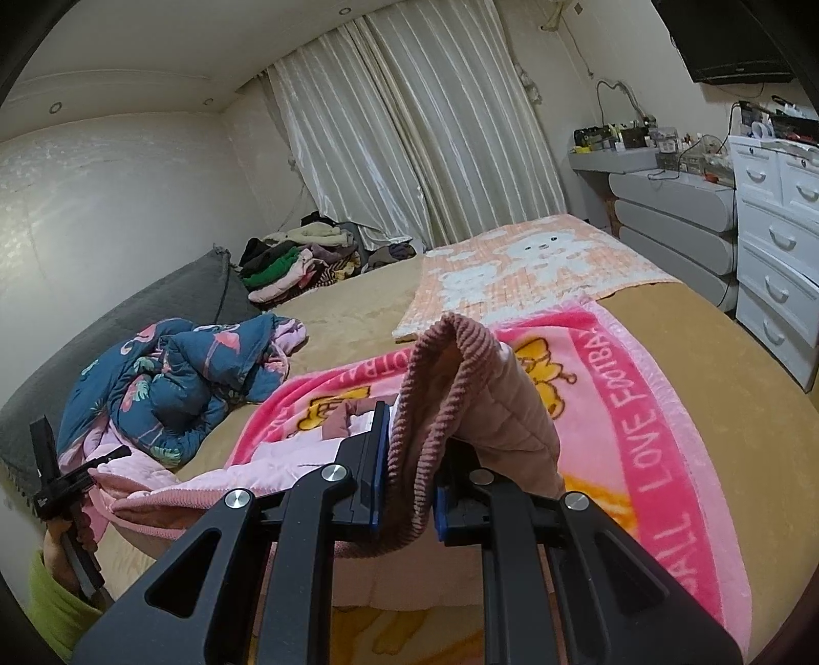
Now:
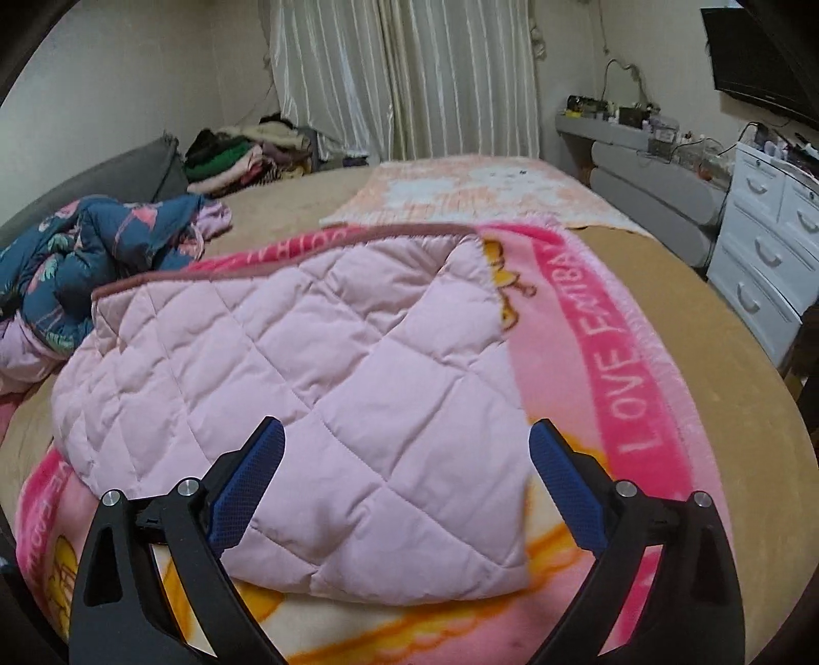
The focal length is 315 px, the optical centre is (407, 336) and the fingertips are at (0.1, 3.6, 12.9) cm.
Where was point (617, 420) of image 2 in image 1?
[637, 469]
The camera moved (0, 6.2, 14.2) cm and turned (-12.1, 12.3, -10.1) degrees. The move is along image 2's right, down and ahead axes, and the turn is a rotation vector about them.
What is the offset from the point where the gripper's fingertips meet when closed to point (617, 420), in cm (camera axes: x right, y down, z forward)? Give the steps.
Same point in image 1: (637, 469)
Lens distortion: too large to triangulate
Estimated depth ≈ 22.9 cm
Right of the camera ≈ 18.8 cm
Down from the camera ≈ 7.6 cm
From the fingertips = (right, down, depth) - fingertips = (18.8, 7.6, 22.9) - (0.1, 3.6, 12.9) = (18.7, 4.0, 10.0) cm
Is that point where the fingertips would close? no
